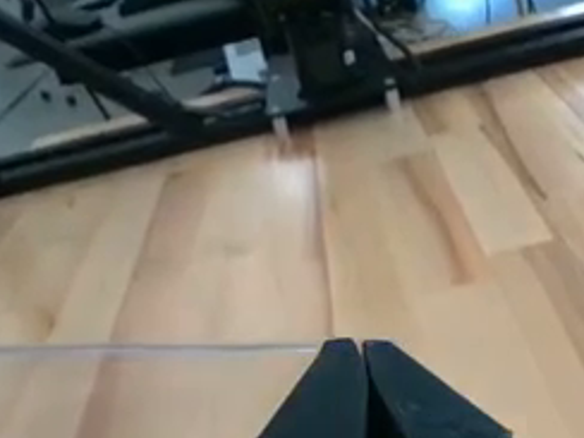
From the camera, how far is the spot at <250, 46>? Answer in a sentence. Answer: I'd say 43.0 inches.
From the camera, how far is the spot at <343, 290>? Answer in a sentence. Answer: I'd say 18.0 inches.
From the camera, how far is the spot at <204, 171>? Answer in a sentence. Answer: I'd say 27.2 inches.
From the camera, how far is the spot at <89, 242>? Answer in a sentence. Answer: I'd say 24.1 inches.
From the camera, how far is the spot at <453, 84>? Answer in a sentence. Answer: I'd say 28.5 inches.
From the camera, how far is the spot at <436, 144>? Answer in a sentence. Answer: I'd say 24.1 inches.
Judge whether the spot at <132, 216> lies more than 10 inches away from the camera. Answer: yes
